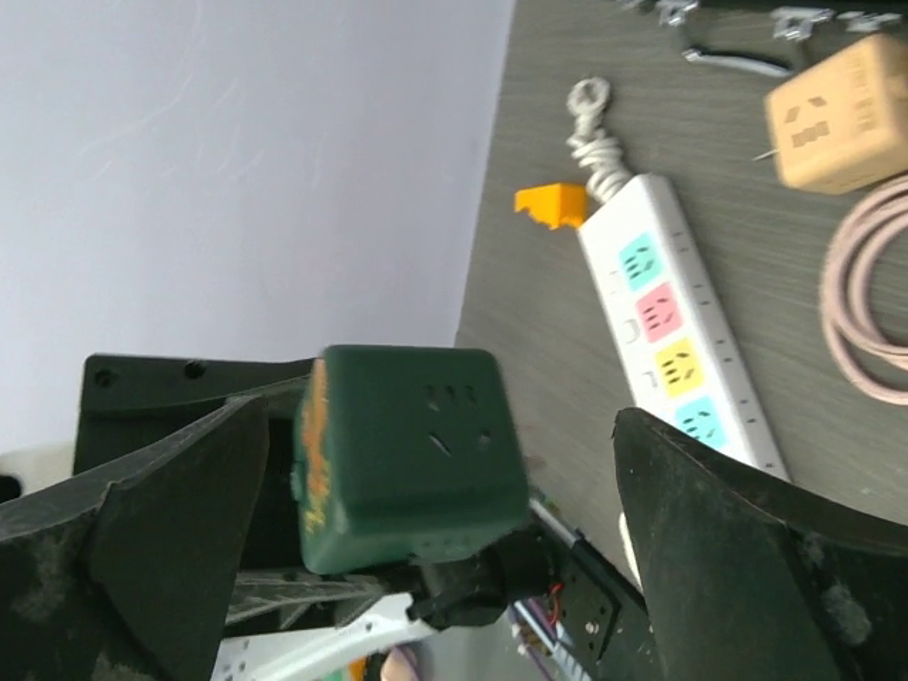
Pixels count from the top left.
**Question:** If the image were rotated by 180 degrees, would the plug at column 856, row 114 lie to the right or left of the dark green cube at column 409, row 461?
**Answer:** left

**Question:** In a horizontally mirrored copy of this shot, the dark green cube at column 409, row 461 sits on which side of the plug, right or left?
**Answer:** right

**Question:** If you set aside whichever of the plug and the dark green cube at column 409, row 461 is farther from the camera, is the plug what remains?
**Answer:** no

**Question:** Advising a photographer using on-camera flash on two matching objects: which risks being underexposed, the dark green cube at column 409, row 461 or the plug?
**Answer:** the plug

